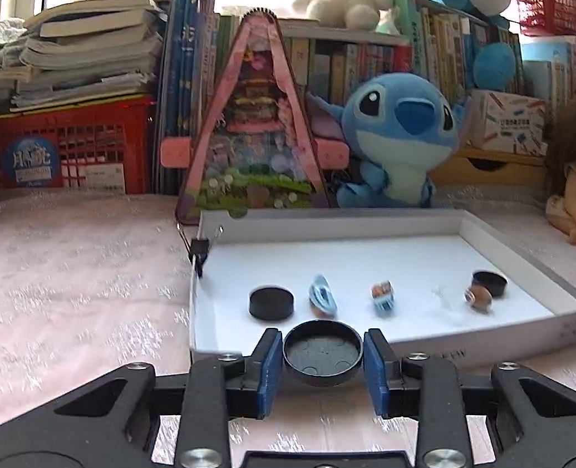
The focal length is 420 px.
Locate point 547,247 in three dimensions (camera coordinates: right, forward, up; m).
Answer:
(0.329, 0.454, -0.016)

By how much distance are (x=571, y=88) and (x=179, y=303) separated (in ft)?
2.28

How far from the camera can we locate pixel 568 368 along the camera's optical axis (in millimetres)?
244

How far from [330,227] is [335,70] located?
0.28m

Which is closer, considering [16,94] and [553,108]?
[16,94]

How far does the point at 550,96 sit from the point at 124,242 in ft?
2.21

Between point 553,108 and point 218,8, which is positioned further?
point 218,8

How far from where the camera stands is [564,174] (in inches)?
21.22

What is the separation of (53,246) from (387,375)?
0.40 metres

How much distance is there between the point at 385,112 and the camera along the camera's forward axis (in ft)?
1.50

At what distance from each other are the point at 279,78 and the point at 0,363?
0.38 m

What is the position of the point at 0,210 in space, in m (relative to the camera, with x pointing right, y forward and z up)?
(-0.395, 0.468, 0.033)

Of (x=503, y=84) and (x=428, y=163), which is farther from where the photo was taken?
(x=503, y=84)

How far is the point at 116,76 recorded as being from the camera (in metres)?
0.48

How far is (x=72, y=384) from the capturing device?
21.9cm

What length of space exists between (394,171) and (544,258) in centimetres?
21.2

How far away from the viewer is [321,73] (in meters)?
0.58

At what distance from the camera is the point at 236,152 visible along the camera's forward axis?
1.557 feet

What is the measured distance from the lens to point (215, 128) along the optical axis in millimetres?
457

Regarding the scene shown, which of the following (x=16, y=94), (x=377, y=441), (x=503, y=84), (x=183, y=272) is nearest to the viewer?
(x=377, y=441)

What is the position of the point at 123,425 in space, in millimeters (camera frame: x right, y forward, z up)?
(-32, 68, -36)

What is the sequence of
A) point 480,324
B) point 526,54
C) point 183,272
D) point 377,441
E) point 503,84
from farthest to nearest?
1. point 526,54
2. point 503,84
3. point 183,272
4. point 480,324
5. point 377,441

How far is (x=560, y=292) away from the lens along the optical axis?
301mm
